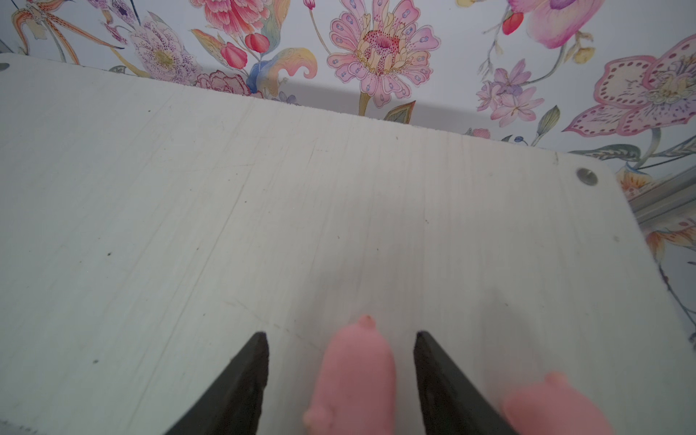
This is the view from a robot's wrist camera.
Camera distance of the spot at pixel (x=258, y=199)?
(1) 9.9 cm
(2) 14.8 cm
(2)
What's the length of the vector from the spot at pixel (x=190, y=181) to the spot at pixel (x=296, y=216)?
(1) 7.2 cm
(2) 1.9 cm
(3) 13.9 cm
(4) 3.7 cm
(1)
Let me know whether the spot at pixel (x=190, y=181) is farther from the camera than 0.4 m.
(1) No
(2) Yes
(1)
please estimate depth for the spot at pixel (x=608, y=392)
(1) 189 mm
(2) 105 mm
(2)
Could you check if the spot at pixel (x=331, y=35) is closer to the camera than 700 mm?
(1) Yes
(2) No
(1)
